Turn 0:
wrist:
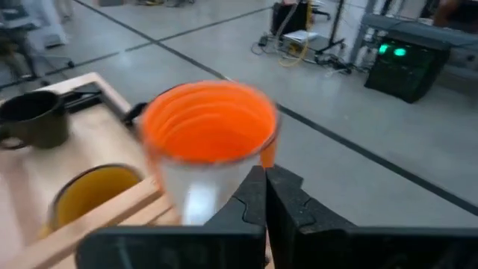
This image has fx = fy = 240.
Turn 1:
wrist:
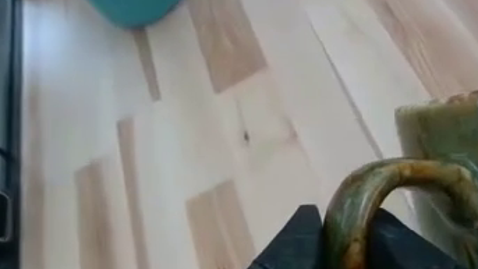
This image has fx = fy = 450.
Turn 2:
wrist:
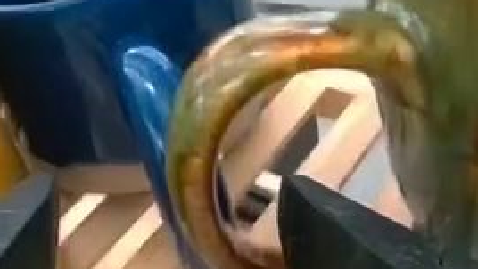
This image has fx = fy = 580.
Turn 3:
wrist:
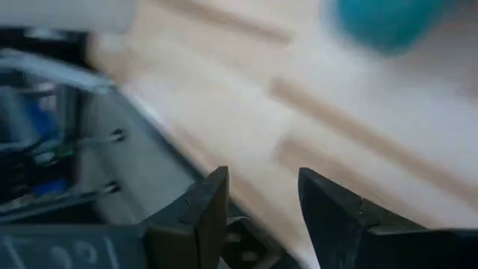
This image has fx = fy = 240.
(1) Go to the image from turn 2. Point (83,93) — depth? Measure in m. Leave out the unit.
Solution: 0.163
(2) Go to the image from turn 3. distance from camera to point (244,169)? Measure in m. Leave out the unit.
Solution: 0.210
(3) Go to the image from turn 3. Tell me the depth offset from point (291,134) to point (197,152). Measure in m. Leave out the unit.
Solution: 0.077
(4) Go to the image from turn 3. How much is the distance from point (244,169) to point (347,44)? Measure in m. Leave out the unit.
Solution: 0.123
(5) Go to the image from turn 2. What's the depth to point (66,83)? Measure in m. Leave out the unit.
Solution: 0.161
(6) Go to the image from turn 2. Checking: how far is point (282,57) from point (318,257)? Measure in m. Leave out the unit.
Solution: 0.031
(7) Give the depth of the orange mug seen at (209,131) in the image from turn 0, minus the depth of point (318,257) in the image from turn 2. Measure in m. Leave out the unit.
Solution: 0.084
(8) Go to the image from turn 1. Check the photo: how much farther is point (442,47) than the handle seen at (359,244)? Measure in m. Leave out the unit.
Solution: 0.199
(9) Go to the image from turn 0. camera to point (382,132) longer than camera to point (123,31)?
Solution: No.
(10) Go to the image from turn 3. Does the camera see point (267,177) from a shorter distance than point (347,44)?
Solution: No.
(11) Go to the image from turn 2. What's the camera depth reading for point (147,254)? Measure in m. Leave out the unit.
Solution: 0.196
